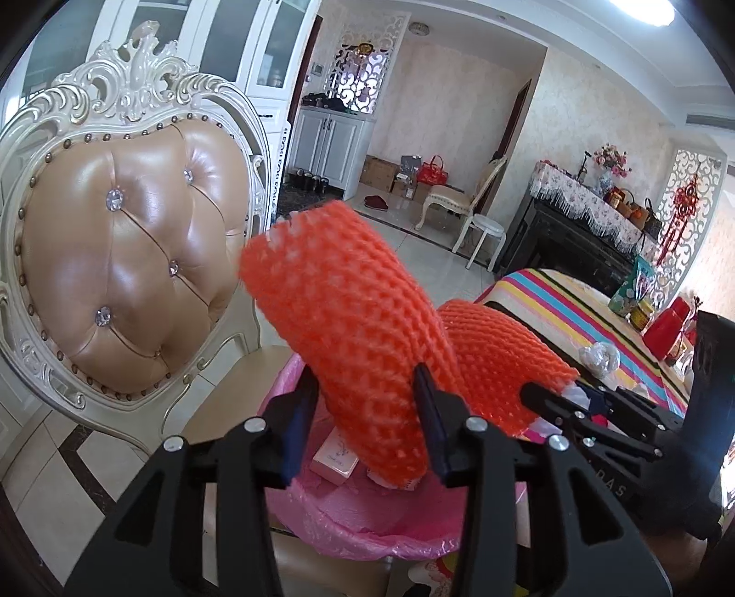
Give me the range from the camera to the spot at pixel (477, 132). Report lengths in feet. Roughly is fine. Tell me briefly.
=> It's 10 feet away.
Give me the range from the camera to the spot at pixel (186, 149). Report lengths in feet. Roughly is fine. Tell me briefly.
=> It's 1 foot away.
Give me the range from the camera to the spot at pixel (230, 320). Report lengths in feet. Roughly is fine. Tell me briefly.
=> It's 2 feet away.
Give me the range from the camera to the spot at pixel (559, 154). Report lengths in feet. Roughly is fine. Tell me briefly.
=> It's 6 feet away.
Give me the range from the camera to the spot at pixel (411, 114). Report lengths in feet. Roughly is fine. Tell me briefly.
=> It's 11 feet away.
